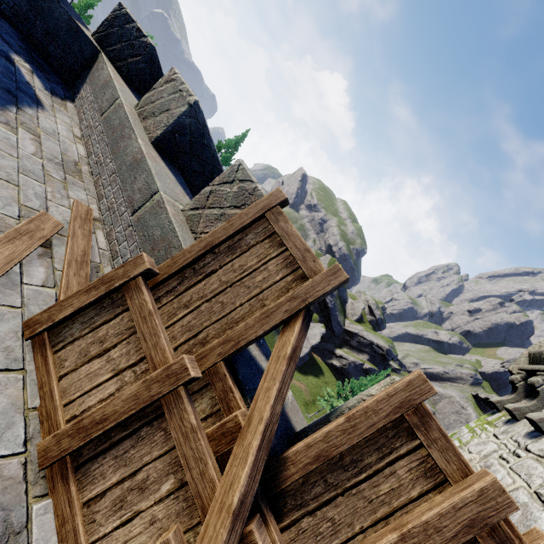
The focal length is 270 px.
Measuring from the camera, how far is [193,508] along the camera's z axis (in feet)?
5.13

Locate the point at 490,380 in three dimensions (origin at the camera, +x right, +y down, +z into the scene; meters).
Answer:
(55.56, 27.62, 69.31)

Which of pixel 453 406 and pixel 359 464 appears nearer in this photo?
pixel 359 464

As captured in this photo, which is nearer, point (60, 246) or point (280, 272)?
point (280, 272)

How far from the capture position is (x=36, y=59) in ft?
18.1

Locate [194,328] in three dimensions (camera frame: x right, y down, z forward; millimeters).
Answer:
(-674, 490, 2357)

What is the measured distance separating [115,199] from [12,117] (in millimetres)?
1685

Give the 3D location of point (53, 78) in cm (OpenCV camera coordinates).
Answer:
(-446, -394, 555)

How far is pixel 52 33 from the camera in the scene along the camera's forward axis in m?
5.66

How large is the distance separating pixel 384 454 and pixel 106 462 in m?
1.78

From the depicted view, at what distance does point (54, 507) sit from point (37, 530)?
116mm

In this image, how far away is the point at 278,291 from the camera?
228 centimetres

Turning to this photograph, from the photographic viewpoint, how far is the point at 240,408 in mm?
2023

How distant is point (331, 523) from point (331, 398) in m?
40.7

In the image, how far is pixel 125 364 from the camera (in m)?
1.96

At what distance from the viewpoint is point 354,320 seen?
2351 inches

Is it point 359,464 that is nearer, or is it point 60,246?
point 359,464

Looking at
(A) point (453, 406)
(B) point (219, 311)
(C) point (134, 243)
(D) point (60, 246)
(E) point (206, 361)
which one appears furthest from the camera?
(A) point (453, 406)

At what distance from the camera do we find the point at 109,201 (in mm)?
3932

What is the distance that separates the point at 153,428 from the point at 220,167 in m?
4.79

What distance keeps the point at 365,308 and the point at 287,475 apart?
67.7 metres

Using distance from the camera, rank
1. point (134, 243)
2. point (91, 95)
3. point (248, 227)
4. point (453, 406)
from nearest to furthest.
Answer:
1. point (248, 227)
2. point (134, 243)
3. point (91, 95)
4. point (453, 406)

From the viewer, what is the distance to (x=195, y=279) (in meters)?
2.51
